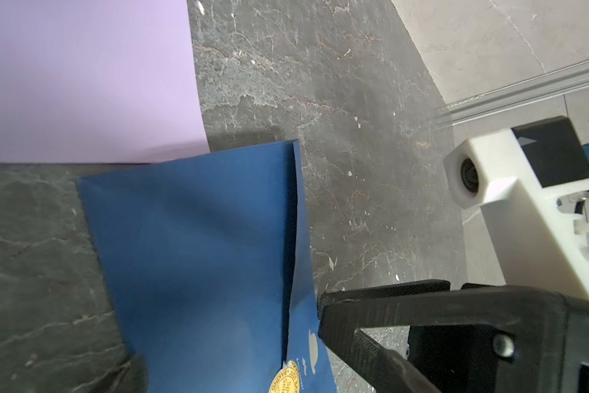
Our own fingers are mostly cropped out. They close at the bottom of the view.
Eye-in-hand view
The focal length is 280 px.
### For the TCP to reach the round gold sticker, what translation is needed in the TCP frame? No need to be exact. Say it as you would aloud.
right: eleven millimetres, down: fifty-five millimetres, forward: twenty-eight millimetres

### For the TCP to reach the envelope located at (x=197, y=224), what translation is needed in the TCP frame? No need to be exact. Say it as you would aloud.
left: twenty-seven millimetres, up: thirty-one millimetres, forward: forty millimetres

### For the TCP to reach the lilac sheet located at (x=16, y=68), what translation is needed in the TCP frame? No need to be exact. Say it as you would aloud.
left: seventy-one millimetres, up: eighty-six millimetres, forward: twenty-eight millimetres

